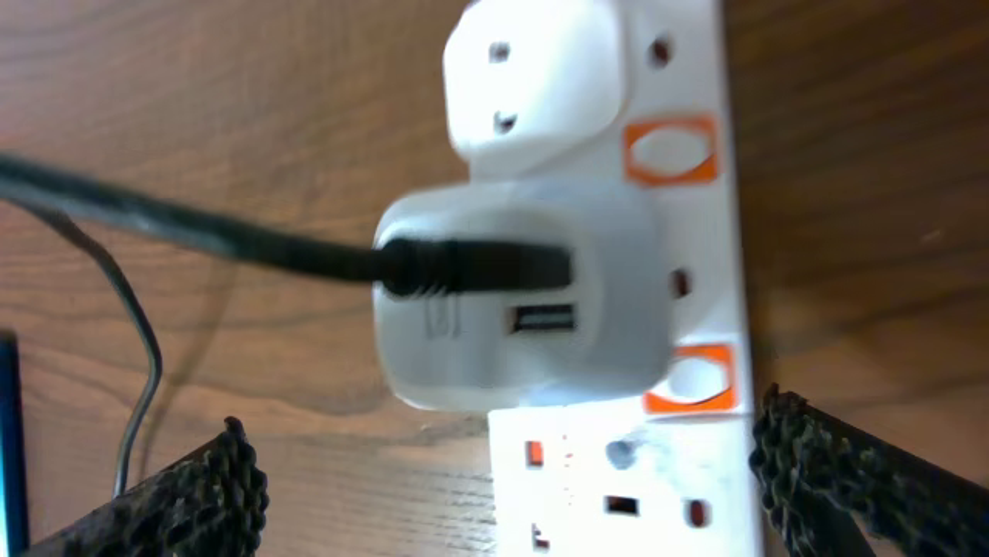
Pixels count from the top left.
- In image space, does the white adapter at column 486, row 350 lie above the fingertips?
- Yes.
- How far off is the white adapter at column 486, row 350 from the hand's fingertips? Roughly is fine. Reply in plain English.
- Distance is 2 cm.
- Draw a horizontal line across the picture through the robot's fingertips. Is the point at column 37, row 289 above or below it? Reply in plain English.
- In the picture, the point at column 37, row 289 is above the robot's fingertips.
